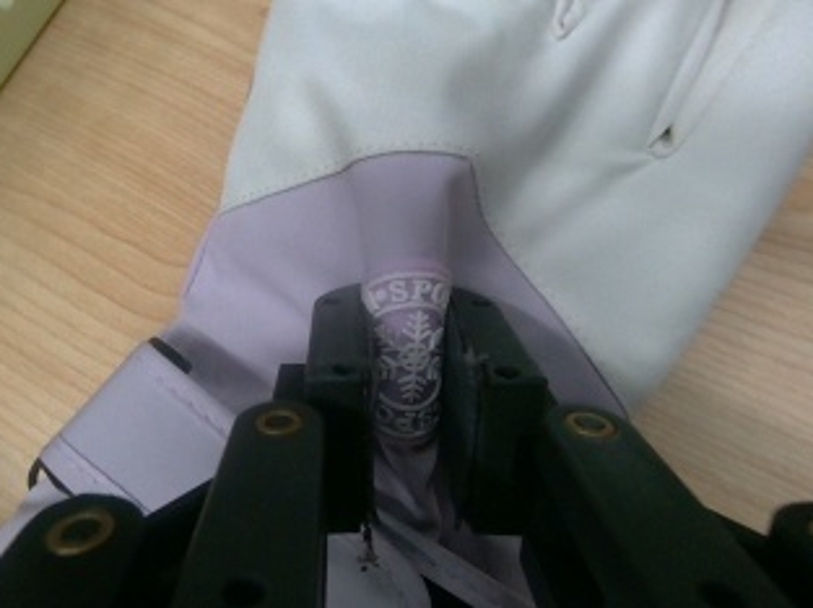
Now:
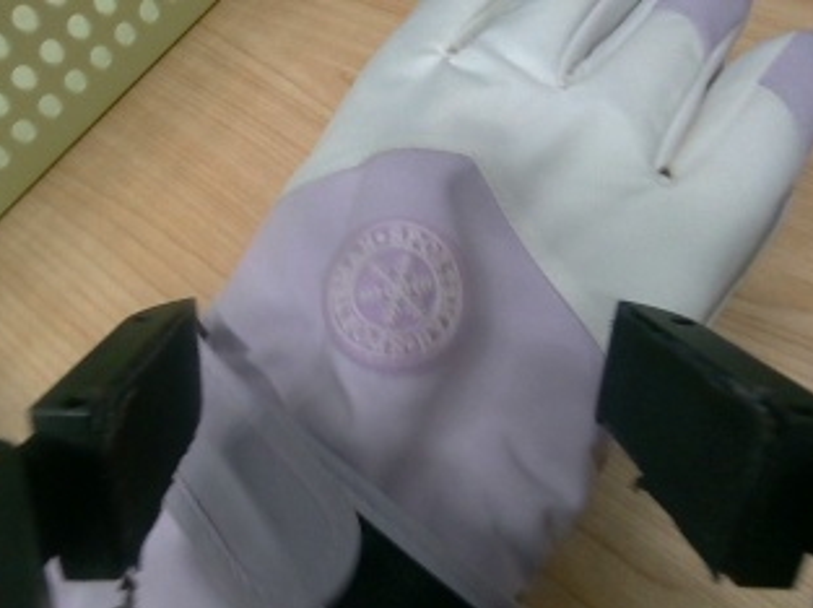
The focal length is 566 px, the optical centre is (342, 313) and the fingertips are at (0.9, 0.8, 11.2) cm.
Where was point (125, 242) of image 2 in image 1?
[49, 241]
